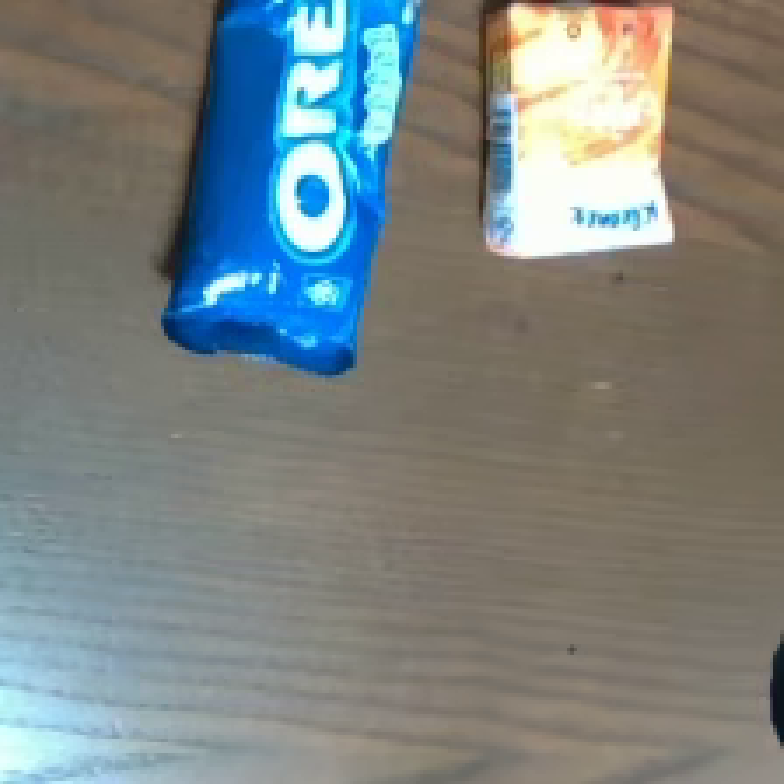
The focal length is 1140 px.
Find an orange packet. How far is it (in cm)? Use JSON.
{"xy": [579, 57], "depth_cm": 33.1}
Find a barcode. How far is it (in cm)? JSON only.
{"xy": [498, 99], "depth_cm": 33.8}
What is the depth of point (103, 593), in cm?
33.6
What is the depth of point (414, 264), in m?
0.355
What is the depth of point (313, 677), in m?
0.357
